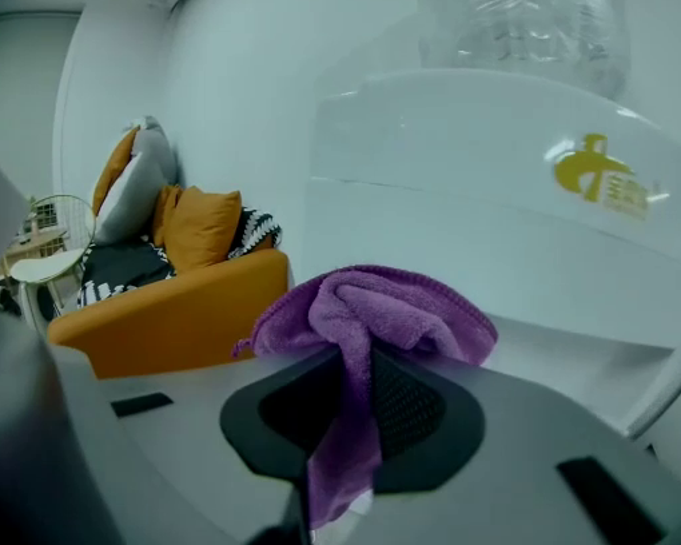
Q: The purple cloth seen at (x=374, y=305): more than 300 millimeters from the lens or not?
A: no
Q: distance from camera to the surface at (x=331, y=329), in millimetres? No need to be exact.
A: roughly 107 millimeters
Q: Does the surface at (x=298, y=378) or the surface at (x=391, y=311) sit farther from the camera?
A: the surface at (x=391, y=311)
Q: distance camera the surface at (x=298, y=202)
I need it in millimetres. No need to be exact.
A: roughly 611 millimeters
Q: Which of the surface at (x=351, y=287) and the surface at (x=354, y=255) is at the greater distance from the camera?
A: the surface at (x=354, y=255)
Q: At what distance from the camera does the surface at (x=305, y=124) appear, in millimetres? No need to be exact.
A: roughly 507 millimeters
